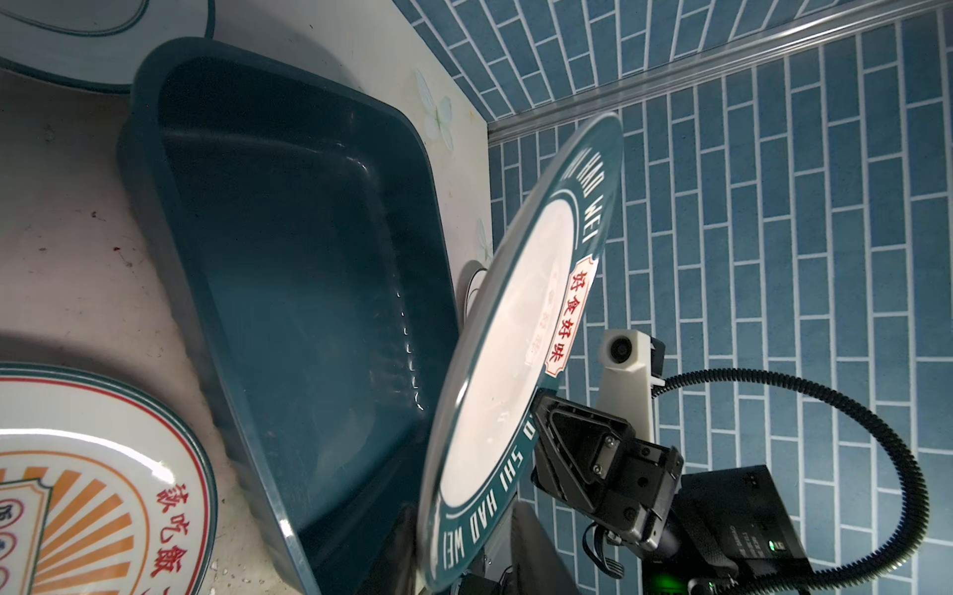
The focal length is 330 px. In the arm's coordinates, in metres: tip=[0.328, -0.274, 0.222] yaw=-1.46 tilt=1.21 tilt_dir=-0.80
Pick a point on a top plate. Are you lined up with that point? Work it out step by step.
Top plate: pixel (478, 492)
Going straight down, the gripper lands at: (121, 455)
Gap right in the picture: about 0.060 m
Gap up in the picture: about -0.013 m
Picture right, in the arm's axes = (cos(yaw), sin(yaw)) = (cos(-1.46), sin(-1.46)) = (0.111, -0.994)
Picture up, in the arm's axes = (-sin(yaw), cos(yaw)) = (0.994, 0.111)
Move = gap right * picture right + gap up * picture up = 0.060 * (0.111, -0.994) + (-0.013) * (0.994, 0.111) = (-0.006, -0.061) m
New position = tip + move = (0.328, -0.274) + (-0.006, -0.061) = (0.322, -0.335) m
Length of the move = sqrt((-0.006)^2 + (-0.061)^2) = 0.061 m
Lined up (within 0.02 m)? 0.061 >= 0.02, so no
